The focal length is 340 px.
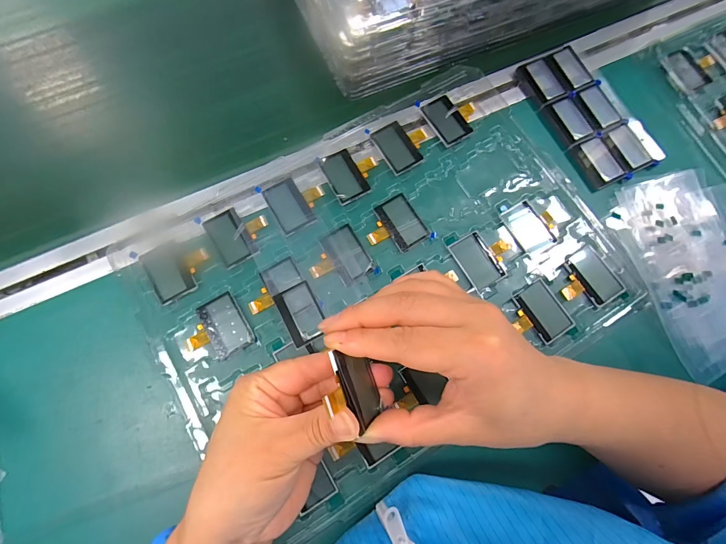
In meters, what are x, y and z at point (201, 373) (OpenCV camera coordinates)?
(-0.122, 0.077, 0.260)

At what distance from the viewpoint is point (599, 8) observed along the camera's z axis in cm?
35.7

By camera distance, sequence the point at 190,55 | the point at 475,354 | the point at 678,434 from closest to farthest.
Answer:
the point at 475,354 < the point at 678,434 < the point at 190,55

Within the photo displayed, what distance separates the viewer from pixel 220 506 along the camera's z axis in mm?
171

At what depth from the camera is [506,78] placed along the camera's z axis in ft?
1.115

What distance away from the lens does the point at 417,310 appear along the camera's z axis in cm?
17.5

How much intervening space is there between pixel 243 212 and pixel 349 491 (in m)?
0.232

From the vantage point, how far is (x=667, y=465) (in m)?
0.200

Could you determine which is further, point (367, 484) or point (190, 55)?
point (190, 55)

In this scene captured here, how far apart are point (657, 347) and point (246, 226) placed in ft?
1.156

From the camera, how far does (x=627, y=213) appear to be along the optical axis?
0.305 metres

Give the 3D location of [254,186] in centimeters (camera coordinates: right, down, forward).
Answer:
(-9.4, -7.4, 29.8)

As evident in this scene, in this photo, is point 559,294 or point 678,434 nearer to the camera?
point 678,434

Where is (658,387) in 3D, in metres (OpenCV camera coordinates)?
(0.186, 0.073, 0.217)

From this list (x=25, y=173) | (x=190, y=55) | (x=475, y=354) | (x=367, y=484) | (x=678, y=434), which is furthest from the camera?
(x=190, y=55)

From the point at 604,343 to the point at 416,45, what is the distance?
301 millimetres

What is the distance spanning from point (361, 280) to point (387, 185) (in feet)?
0.293

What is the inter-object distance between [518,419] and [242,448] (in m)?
0.141

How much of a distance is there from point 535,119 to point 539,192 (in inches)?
3.09

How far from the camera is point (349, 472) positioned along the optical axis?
0.821ft

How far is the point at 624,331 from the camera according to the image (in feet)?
0.925

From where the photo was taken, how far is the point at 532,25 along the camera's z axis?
1.118 feet

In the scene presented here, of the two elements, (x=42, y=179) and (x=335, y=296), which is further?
(x=42, y=179)
